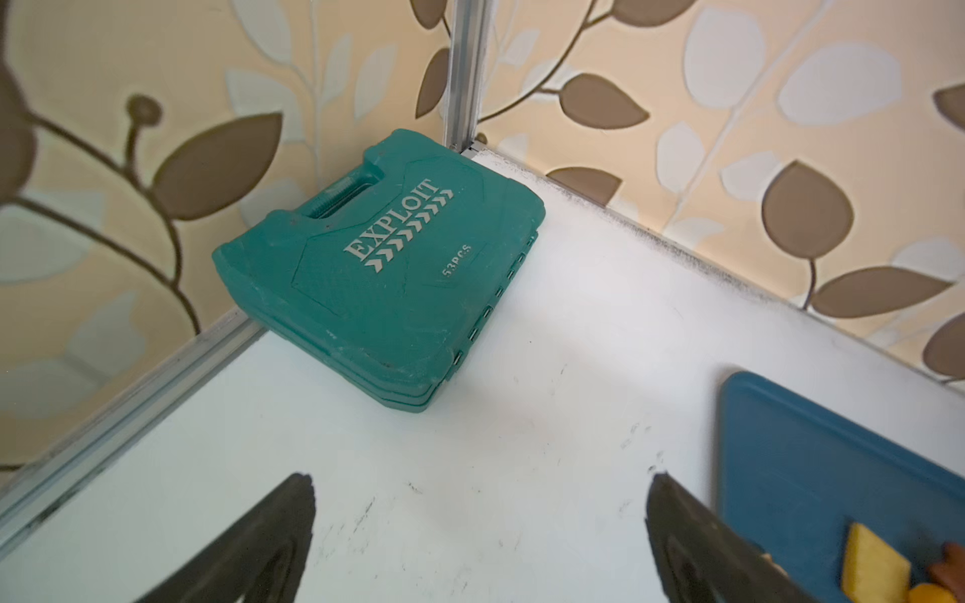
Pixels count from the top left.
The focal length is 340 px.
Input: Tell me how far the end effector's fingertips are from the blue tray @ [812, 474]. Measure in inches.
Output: 13.3 inches
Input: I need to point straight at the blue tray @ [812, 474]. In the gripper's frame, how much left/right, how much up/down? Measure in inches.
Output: right 10.7 inches and down 6.2 inches
